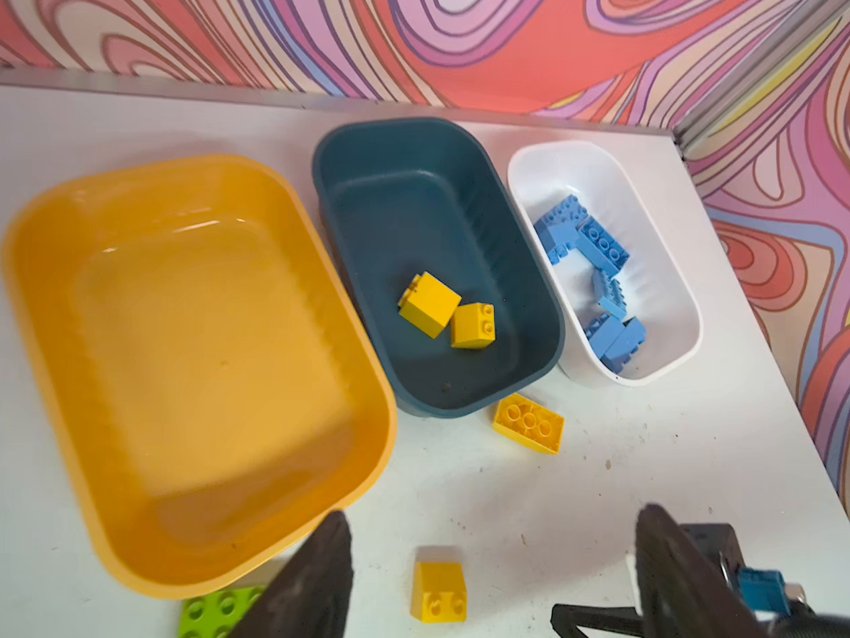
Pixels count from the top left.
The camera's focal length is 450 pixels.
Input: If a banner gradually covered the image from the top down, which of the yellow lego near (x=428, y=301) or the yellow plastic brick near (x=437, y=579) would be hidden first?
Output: The yellow lego.
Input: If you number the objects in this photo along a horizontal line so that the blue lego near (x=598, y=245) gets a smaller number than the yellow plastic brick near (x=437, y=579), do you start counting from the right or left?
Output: Right.
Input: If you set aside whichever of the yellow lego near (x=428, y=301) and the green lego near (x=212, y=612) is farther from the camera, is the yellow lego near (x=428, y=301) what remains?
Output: No.
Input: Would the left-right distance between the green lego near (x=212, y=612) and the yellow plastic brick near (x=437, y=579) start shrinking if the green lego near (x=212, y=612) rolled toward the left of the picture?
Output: No.
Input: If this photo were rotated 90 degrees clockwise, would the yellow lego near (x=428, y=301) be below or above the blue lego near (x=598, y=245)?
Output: Above.
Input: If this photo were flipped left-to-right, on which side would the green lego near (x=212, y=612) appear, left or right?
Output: Right.
